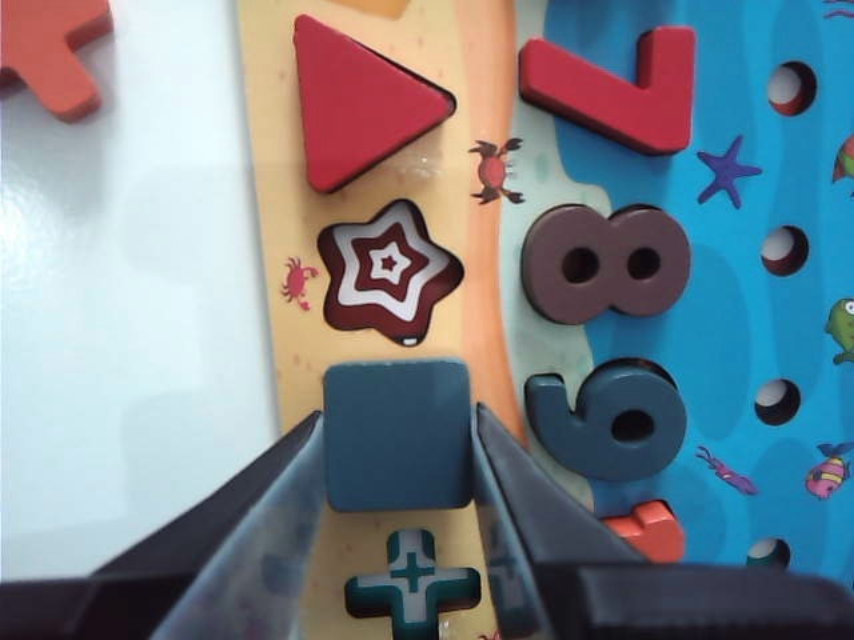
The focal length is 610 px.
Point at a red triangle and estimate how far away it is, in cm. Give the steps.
Pixel: (366, 106)
Edges: (309, 183), (380, 55)
Size in the image = sqrt((380 - 309)^2 + (183 - 55)^2) = 146 px
Physical size: about 3.0 cm
Depth = focal length * physical size / size in the image = 610 * 3.0 / 146 = 12.5 cm
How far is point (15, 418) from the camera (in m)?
0.131
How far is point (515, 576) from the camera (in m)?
0.076
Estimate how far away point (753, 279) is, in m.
0.148
